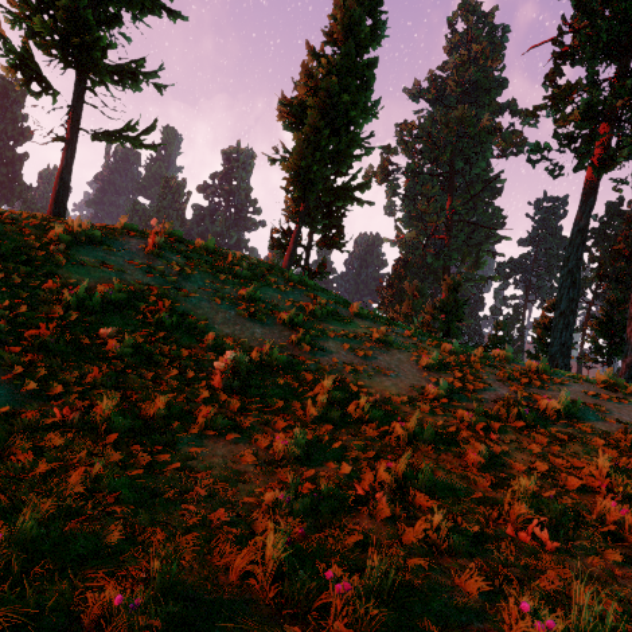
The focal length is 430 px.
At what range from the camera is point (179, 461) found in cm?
463

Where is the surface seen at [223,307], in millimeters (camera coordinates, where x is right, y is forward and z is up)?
(-2231, 10637, 173)

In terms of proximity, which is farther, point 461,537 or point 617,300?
point 617,300

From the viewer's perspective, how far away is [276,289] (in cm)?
1306

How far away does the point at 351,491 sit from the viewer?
4.51 metres

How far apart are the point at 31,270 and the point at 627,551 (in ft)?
33.9

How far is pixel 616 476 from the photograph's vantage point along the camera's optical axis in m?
5.13

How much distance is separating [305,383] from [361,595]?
5.57 metres

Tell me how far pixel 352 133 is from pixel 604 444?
16.1 m

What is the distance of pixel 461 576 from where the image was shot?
3101 millimetres

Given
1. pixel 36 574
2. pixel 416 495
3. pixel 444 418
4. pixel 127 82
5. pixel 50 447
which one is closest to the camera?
pixel 36 574

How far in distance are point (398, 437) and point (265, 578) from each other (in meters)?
4.35

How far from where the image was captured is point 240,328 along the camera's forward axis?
9.93 metres

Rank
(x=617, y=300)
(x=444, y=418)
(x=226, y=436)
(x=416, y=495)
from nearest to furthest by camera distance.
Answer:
(x=416, y=495)
(x=226, y=436)
(x=444, y=418)
(x=617, y=300)

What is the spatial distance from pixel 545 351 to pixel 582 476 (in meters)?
27.4

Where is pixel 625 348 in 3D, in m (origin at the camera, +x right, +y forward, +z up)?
(15.28, 20.54, -1.67)

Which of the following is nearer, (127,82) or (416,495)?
(416,495)

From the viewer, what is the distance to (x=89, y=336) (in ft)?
25.4

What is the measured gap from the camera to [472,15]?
62423 millimetres

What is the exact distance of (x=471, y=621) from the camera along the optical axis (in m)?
2.49

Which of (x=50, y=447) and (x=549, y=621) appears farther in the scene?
(x=50, y=447)

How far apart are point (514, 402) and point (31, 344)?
8335 mm

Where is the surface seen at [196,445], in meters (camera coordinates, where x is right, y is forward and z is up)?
(-1.45, 5.22, -1.60)
